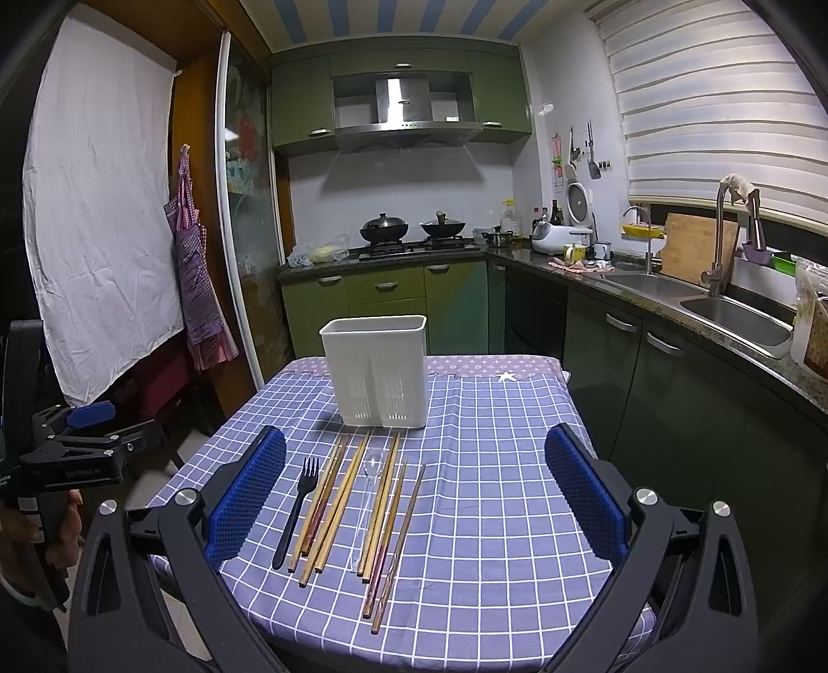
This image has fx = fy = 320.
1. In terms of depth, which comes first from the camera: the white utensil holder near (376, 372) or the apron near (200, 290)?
For the white utensil holder near (376, 372) versus the apron near (200, 290), closer to the camera is the white utensil holder.
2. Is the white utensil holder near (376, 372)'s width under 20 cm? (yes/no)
Yes
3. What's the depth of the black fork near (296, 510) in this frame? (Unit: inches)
The estimated depth of the black fork near (296, 510) from the camera is 12.7 in.
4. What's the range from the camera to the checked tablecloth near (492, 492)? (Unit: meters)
Looking through the camera, the checked tablecloth near (492, 492) is about 0.333 m away.
